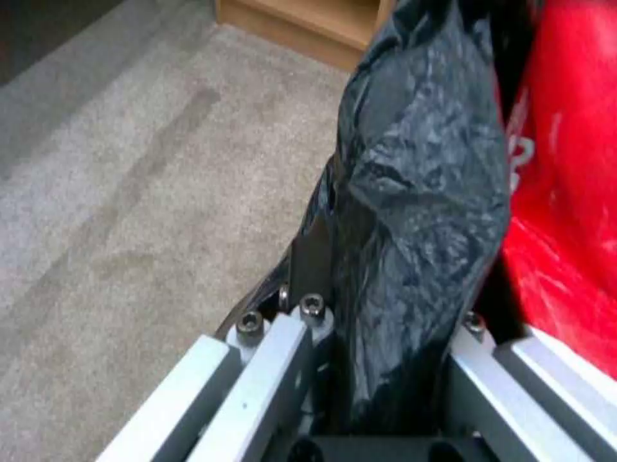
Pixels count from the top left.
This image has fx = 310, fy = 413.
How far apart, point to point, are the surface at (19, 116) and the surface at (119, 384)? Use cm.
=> roughly 44.2 cm
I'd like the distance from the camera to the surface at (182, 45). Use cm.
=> roughly 70.6 cm
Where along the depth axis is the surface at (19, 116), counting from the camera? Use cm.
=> roughly 54.7 cm
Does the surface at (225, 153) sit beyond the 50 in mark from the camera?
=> no
